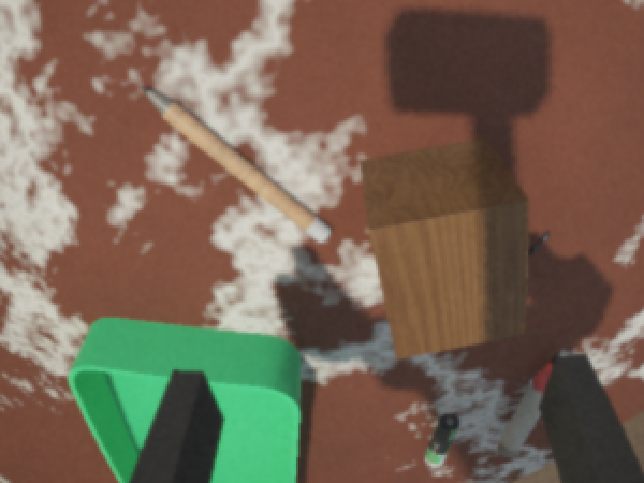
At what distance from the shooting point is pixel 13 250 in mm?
219

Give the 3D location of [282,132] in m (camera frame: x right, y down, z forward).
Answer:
(-0.016, -0.043, 0.183)

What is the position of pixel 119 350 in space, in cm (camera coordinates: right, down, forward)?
(-10.4, 5.6, 22.4)

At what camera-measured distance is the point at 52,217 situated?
20.7 centimetres

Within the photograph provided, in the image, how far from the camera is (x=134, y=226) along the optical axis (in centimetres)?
20.9

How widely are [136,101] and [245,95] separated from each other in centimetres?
4.6

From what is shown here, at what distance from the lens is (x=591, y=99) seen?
0.170 m

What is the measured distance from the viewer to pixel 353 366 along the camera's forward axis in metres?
0.261

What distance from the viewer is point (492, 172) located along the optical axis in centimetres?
15.8

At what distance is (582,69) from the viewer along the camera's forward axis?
16.3 cm

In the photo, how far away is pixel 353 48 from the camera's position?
0.537ft
